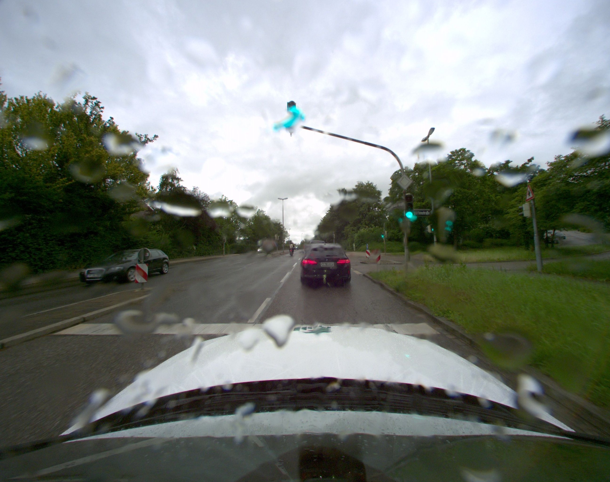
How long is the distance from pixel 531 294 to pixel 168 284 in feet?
30.1

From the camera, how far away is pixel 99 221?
1619 cm

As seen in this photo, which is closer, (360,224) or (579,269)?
(579,269)

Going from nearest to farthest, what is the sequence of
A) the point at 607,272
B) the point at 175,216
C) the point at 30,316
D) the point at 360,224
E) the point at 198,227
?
the point at 30,316 → the point at 607,272 → the point at 175,216 → the point at 198,227 → the point at 360,224

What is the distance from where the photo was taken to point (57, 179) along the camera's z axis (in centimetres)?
1404

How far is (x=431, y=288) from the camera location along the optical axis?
211 inches

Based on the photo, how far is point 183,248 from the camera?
994 inches

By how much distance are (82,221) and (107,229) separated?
9.65 feet

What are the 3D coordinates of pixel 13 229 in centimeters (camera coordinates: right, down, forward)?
(-1459, -50, 1124)

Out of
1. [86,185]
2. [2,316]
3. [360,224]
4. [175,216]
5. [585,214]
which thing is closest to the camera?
[2,316]

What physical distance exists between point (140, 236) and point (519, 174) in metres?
50.8

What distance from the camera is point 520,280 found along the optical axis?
5471 mm

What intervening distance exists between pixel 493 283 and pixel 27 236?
19.3 meters

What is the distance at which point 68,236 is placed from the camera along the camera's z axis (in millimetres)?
13748

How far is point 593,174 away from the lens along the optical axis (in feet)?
23.3

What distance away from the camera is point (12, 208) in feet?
36.9

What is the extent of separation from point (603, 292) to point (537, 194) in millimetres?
7071

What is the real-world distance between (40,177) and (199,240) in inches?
696

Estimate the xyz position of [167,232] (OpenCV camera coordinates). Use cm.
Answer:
(-1531, -79, 2469)

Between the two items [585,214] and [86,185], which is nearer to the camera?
[585,214]

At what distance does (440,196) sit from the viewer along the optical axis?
29.4m

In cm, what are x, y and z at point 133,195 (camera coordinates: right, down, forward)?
(-1314, -323, 1708)

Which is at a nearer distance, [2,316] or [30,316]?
[30,316]
